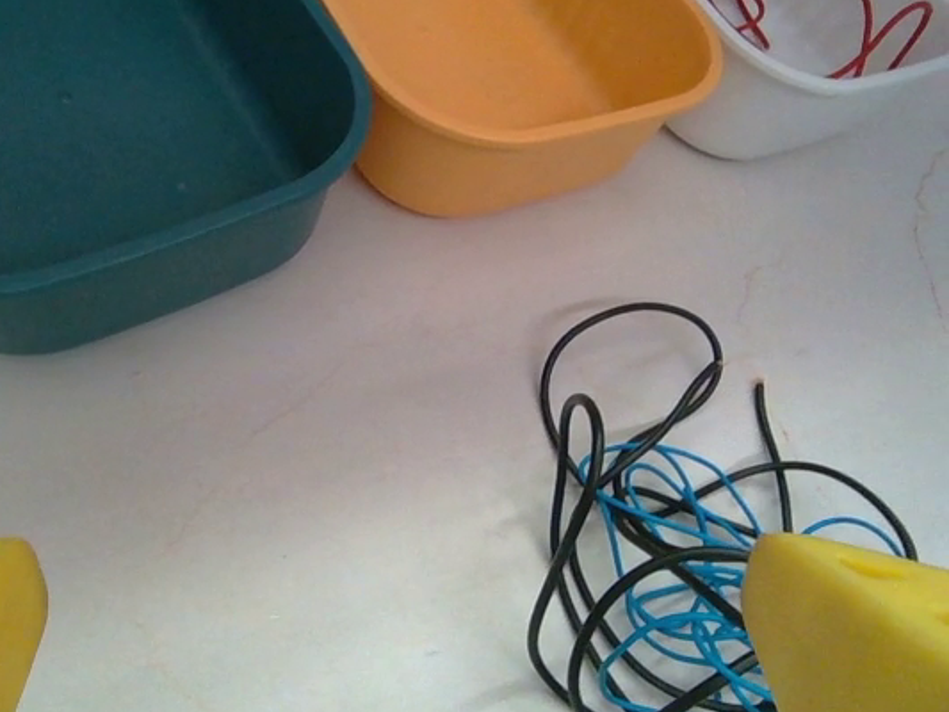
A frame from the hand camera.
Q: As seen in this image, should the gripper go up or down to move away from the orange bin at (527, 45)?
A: down
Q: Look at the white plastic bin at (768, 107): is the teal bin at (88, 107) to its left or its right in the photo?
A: left
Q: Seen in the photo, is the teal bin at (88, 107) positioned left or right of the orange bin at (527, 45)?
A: left
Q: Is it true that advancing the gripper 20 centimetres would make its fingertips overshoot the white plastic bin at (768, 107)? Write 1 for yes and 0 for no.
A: 0
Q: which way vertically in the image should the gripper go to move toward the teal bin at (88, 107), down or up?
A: up
